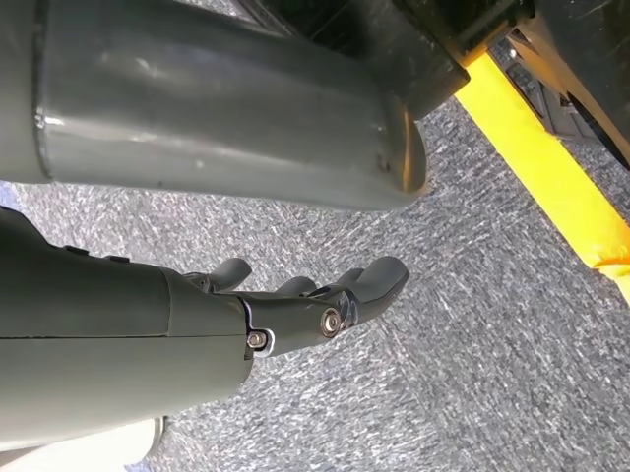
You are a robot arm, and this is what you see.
How far is the surface at (363, 372) from where the picture was taken? Roughly 77.6 centimeters.
How far is the surface at (380, 229) from where the picture was taken? Roughly 71.9 centimeters.
How far is the surface at (382, 397) from where the picture was taken? Roughly 76.7 centimeters.
How far is the surface at (432, 302) from where the picture was taken? Roughly 69.7 centimeters.
How far is the surface at (603, 241) from where the picture was taken? Roughly 57.6 centimeters.
How far is the surface at (424, 378) from where the picture was taken? Roughly 72.3 centimeters.
